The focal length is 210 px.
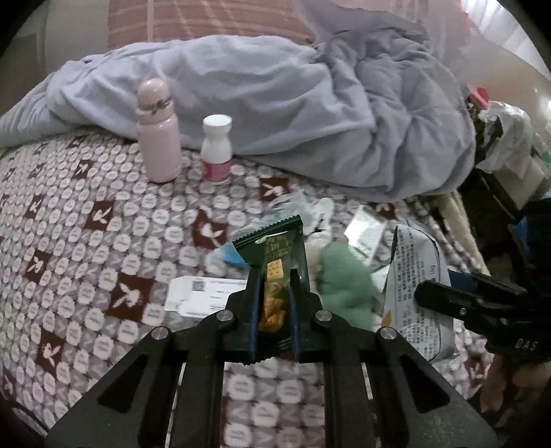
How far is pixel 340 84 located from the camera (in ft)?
0.947

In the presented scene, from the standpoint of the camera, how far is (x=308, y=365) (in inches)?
7.17

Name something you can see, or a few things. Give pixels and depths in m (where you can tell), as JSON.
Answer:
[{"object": "green snack wrapper", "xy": [275, 272], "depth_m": 0.112}, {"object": "bed", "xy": [69, 241]}]

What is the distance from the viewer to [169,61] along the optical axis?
11.42 inches

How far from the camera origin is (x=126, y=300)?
184 mm

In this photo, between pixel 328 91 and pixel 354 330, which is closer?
pixel 354 330

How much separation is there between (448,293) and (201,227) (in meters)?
0.258

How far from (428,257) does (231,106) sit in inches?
12.83

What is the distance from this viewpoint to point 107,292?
18.1 centimetres

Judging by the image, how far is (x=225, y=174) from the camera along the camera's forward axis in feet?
1.064

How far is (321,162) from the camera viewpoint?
0.313 metres

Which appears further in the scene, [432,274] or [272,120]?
[272,120]

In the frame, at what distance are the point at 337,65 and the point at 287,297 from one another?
1.290 ft

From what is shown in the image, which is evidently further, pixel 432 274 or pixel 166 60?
pixel 166 60

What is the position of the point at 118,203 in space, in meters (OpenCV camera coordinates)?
(-0.236, -0.034, 0.263)

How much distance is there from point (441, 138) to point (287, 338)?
0.397 meters

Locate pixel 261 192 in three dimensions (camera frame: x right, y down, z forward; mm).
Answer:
(-17, -53, 336)

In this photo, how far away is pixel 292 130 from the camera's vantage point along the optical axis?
0.960ft
